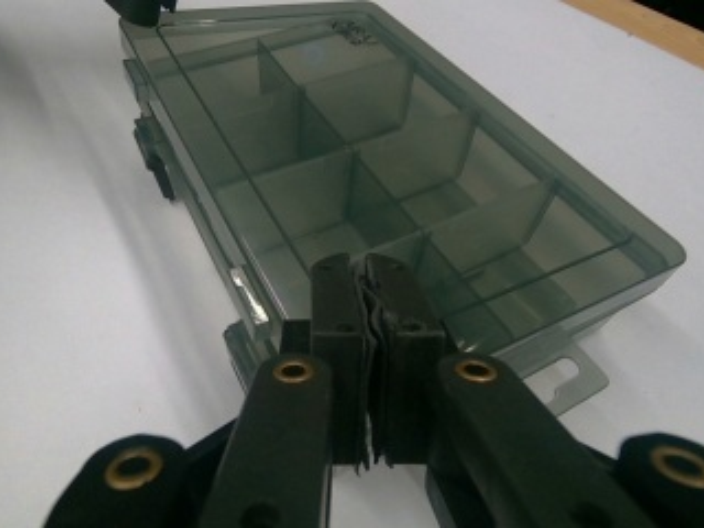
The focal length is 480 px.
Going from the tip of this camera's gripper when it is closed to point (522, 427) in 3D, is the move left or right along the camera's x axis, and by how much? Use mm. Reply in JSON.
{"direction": "right", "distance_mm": 21}

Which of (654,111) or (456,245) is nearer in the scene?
(456,245)

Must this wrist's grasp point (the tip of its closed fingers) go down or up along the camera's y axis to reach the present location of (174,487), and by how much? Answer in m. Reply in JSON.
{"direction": "down", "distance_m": 0.018}

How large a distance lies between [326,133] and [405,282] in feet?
0.42

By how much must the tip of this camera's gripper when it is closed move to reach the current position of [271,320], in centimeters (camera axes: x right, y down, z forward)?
(-2.2, 0.9, 1.5)

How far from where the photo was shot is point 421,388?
0.258 feet

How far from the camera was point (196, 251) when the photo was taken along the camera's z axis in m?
0.20

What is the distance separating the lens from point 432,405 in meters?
0.07

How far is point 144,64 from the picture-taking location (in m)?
0.20

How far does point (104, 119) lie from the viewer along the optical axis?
256 millimetres

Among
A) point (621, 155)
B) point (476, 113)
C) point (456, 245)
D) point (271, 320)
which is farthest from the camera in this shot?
point (621, 155)

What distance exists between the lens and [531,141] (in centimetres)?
20.1

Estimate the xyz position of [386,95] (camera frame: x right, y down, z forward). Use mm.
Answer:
(17, -87, 248)

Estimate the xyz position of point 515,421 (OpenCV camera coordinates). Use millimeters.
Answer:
(20, 20, 62)

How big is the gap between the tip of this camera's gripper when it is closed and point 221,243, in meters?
0.07

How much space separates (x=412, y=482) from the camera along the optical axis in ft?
0.51

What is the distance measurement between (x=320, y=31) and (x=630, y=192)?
17.8cm

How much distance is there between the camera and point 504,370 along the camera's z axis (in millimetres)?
72

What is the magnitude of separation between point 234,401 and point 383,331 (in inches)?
4.07

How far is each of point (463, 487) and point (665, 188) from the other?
0.24 metres

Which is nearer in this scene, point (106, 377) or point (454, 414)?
point (454, 414)

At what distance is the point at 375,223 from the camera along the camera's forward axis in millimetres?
218

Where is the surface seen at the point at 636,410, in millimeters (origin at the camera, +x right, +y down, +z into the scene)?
(101, 52, 178)

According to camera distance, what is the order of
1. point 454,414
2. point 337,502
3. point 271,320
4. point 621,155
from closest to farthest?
point 454,414 → point 271,320 → point 337,502 → point 621,155

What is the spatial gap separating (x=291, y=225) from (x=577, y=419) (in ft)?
0.42

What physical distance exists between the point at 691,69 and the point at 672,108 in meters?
0.06
